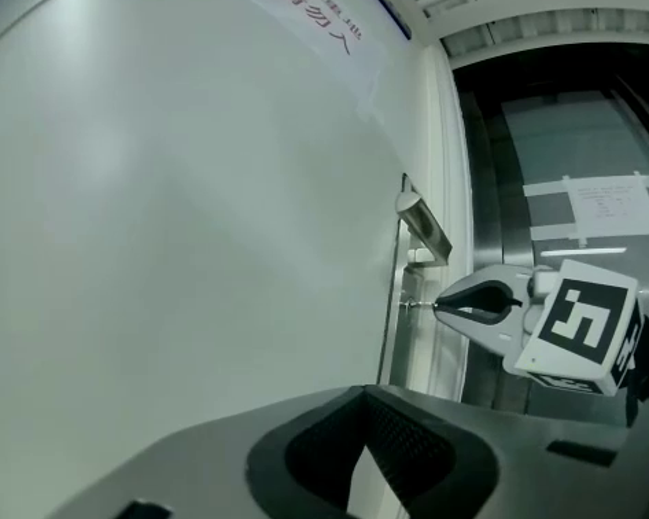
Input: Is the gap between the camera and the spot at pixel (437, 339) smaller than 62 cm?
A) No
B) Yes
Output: B
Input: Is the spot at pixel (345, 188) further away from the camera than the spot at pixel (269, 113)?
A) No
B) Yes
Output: B
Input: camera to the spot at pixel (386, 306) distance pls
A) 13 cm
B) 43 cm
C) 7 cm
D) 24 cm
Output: D
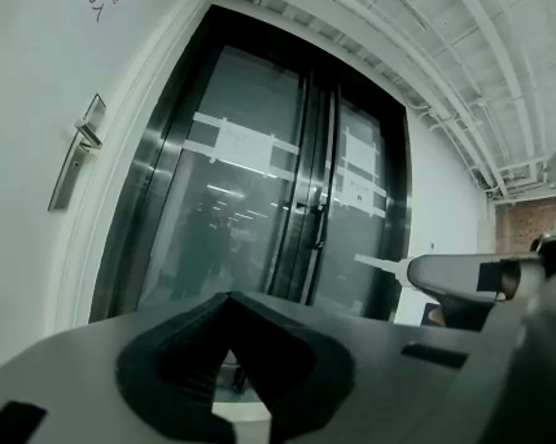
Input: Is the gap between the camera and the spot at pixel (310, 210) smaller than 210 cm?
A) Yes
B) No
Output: A
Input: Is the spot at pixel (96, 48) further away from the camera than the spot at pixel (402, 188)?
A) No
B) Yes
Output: A
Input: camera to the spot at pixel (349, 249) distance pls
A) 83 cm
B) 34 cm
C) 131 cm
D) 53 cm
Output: C
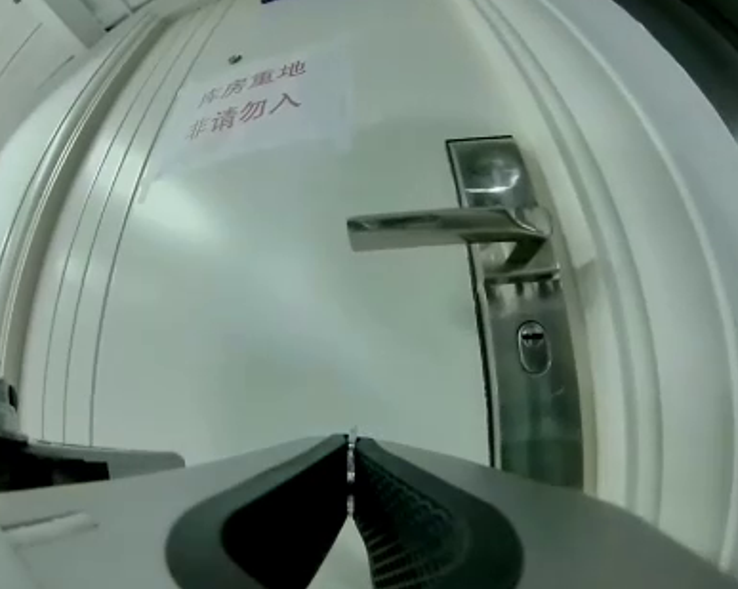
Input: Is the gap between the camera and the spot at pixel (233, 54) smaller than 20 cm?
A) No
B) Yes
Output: A
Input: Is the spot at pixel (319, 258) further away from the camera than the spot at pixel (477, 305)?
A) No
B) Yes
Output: B
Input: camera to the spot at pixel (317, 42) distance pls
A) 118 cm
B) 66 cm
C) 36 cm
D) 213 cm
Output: C
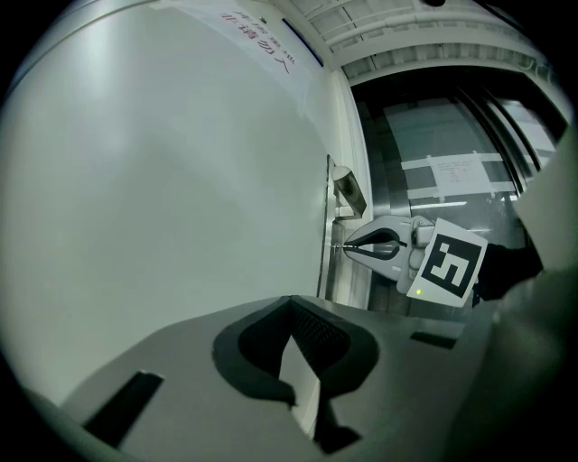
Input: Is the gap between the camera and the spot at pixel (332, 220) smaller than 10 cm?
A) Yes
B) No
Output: B
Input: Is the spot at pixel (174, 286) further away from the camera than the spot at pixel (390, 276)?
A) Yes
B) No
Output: B
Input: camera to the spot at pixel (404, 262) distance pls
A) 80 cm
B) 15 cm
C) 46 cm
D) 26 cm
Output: B
